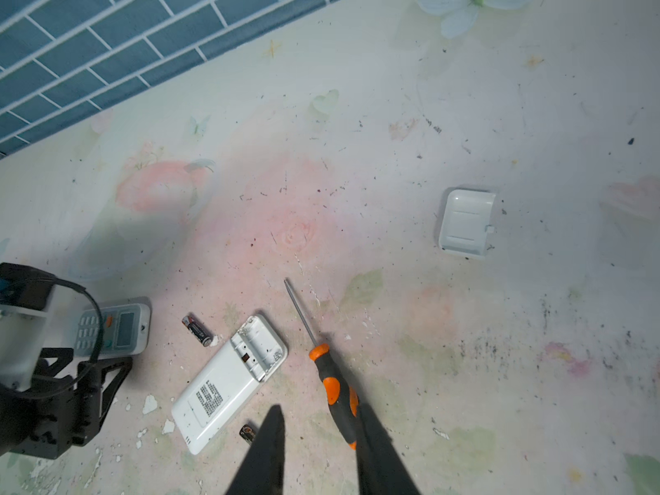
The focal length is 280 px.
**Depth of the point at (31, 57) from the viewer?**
437 mm

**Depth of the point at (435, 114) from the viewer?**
300 mm

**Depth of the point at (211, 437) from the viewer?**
250 mm

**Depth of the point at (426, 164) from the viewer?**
286 mm

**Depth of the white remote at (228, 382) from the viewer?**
257 mm

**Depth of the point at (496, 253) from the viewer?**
244 mm

